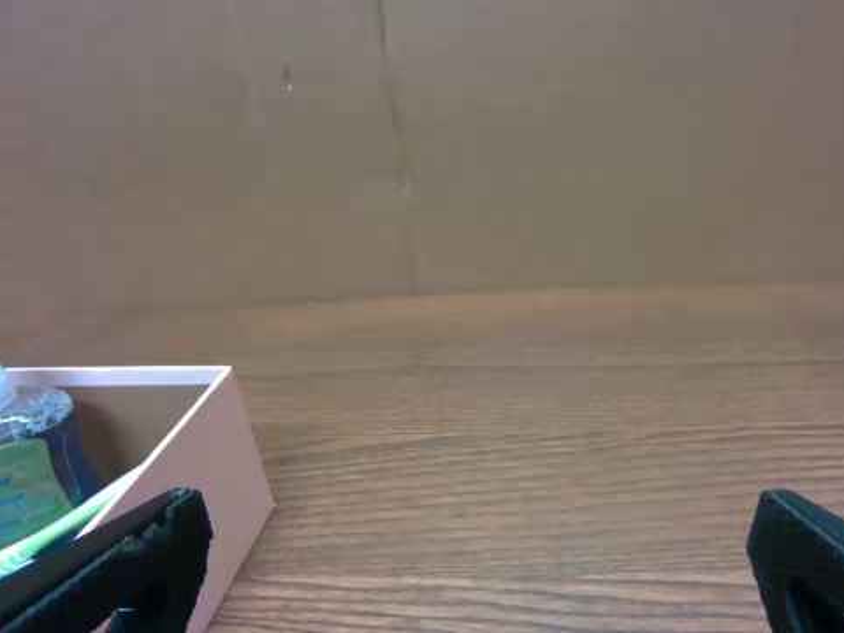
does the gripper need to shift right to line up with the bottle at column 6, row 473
no

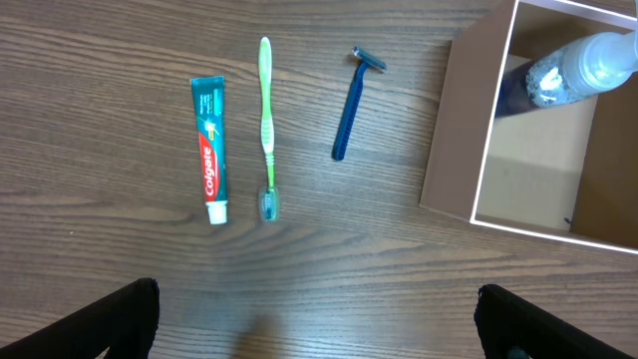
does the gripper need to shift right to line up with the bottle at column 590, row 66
yes

